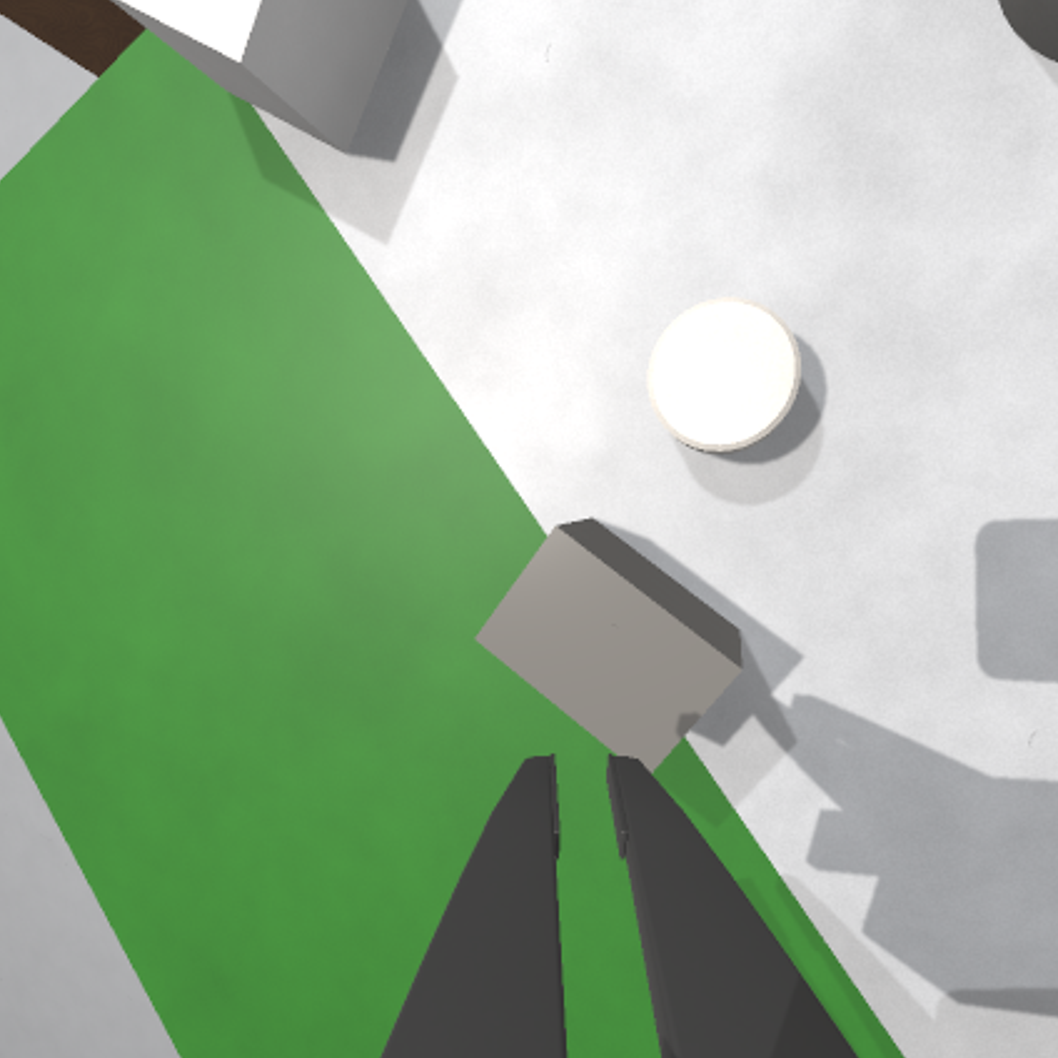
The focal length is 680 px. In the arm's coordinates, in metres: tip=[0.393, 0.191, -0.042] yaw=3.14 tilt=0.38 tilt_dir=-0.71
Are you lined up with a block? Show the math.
Block: at (615, 642)
Where the gripper would land: (625, 683)
Error right in the picture ≈ -0.003 m
Error up in the picture ≈ 0.009 m
Picture right, in the arm's axes = (cos(yaw), sin(yaw)) = (cos(3.14), sin(3.14)) = (-1.000, 0.002)
Picture up, in the arm's axes = (-sin(yaw), cos(yaw)) = (-0.002, -1.000)
Move = error right × picture right + error up × picture up = -0.003 × (-1.000, 0.002) + 0.009 × (-0.002, -1.000) = (0.003, -0.009) m
Target = tip + move = (0.393, 0.191) + (0.003, -0.009) = (0.396, 0.182) m
Distance to move = √(0.003² + (-0.009)²) = 0.009 m
Lined up (within 0.02 m)? 0.009 < 0.02, so yes
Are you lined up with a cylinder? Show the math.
Cylinder: at (724, 375)
Where the gripper would land: (625, 683)
Error right in the picture ≈ 0.019 m
Error up in the picture ≈ 0.072 m
Picture right, in the arm's axes = (cos(yaw), sin(yaw)) = (cos(3.14), sin(3.14)) = (-1.000, 0.002)
Picture up, in the arm's axes = (-sin(yaw), cos(yaw)) = (-0.002, -1.000)
Move = error right × picture right + error up × picture up = 0.019 × (-1.000, 0.002) + 0.072 × (-0.002, -1.000) = (-0.019, -0.072) m
Target = tip + move = (0.393, 0.191) + (-0.019, -0.072) = (0.374, 0.119) m
Distance to move = √((-0.019)² + (-0.072)²) = 0.074 m
Lined up (within 0.02 m)? 0.074 ≥ 0.02, so no
